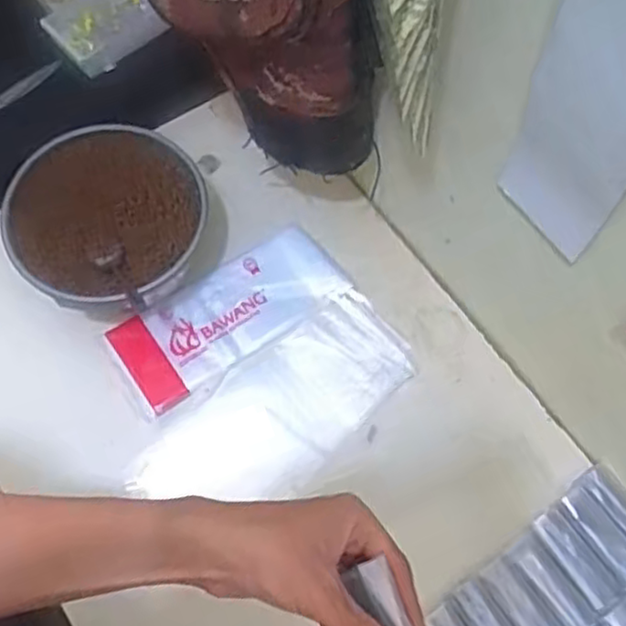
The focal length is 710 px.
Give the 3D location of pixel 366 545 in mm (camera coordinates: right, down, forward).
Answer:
(32, 139, 423)

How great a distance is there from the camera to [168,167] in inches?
29.14

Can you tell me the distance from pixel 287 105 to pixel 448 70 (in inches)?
5.90

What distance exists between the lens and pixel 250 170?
0.855m

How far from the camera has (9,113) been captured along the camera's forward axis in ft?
2.862

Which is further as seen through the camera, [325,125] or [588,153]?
[325,125]

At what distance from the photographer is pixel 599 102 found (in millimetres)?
439

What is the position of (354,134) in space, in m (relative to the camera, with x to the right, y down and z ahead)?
(0.041, -0.176, 0.697)

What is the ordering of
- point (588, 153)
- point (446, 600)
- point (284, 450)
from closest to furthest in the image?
point (588, 153)
point (446, 600)
point (284, 450)

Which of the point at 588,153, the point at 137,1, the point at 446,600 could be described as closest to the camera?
the point at 588,153

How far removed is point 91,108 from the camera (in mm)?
910

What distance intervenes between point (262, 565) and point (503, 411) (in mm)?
423

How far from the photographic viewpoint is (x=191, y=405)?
732mm

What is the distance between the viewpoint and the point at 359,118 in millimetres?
686

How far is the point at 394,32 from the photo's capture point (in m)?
0.485

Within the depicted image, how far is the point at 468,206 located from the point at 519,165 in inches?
5.15

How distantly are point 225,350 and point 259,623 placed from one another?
26.8cm

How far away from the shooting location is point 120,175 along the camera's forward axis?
0.743m

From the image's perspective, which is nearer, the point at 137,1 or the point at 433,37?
the point at 433,37

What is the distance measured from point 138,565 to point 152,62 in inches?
27.53

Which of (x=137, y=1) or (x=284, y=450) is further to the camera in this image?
(x=137, y=1)

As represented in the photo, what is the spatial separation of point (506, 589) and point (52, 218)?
57.7 centimetres

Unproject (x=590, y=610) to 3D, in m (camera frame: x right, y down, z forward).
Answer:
(0.256, 0.274, 0.649)
